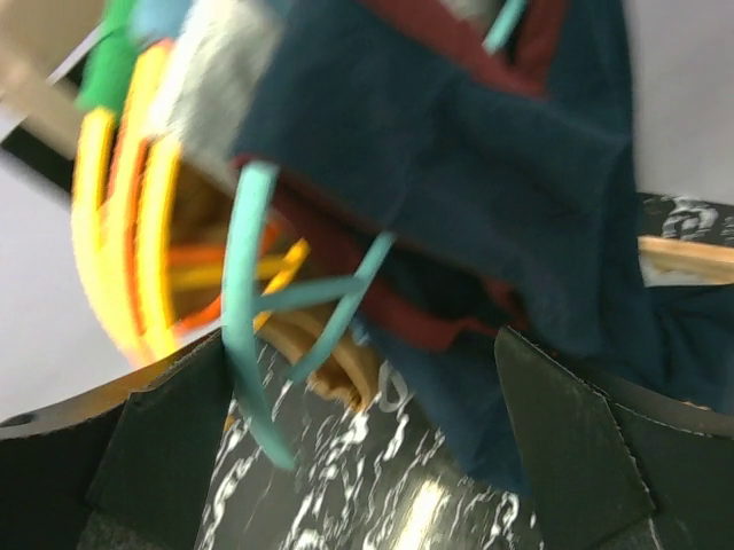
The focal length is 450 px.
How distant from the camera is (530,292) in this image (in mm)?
236

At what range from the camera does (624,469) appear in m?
0.074

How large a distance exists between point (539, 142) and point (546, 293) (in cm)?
10.3

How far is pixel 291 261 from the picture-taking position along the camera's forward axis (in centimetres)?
17.9

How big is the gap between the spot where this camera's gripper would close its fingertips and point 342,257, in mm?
36

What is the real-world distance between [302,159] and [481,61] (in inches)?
2.79

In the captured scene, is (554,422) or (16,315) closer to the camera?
(554,422)

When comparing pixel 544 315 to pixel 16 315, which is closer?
pixel 544 315

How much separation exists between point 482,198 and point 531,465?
96mm

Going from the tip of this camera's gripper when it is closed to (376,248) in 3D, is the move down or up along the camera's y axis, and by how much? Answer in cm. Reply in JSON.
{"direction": "up", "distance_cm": 3.1}

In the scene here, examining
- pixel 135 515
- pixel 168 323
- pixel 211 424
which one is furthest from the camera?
pixel 168 323

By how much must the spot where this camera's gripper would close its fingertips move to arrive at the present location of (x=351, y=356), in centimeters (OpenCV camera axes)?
(-1.1, 3.0, 13.9)

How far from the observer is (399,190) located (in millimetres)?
138

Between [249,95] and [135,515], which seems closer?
[135,515]

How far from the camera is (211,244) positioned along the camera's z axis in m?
0.156

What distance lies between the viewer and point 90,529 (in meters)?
0.073

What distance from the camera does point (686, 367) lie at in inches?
15.55

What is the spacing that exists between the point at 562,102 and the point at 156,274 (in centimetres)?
20.0

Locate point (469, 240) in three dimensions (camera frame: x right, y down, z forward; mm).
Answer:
(37, -15, 171)

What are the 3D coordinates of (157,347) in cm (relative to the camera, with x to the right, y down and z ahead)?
(-7.1, 2.2, 14.8)

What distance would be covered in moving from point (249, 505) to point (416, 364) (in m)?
0.425

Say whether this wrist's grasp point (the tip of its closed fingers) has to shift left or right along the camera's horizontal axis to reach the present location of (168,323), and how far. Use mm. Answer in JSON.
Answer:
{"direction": "left", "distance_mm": 64}

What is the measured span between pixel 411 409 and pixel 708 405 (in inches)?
11.76

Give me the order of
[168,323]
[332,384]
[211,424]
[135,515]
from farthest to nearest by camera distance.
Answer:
[332,384] → [168,323] → [211,424] → [135,515]

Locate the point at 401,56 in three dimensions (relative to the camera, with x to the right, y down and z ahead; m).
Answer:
(0.008, -0.062, 0.124)

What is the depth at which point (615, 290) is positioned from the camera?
0.384 m

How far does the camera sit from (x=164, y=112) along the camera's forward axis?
124mm
